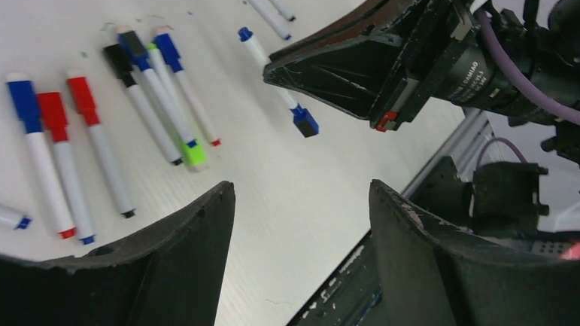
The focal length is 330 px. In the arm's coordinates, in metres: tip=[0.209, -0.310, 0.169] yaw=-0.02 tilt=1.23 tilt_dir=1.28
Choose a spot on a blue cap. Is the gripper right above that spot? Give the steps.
Blue cap: pixel (22, 90)
Where the gripper would land: (188, 207)
Offset right in the picture ≈ -0.118 m
Offset up in the picture ≈ 0.069 m
Picture right, in the arm's axes = (cos(yaw), sin(yaw)) = (cos(-0.02), sin(-0.02)) = (1.000, -0.020)
Picture up, in the arm's axes = (-sin(yaw), cos(yaw)) = (0.020, 1.000)
Move = offset right × picture right + offset up × picture up = -0.118 × (1.000, -0.020) + 0.069 × (0.020, 1.000) = (-0.117, 0.071) m
Goal = tip + move = (0.209, -0.310) + (-0.117, 0.071) = (0.092, -0.239) m
Length of the move = √((-0.117)² + 0.071²) = 0.137 m
Lined up (within 0.02 m)? 0.137 ≥ 0.02, so no
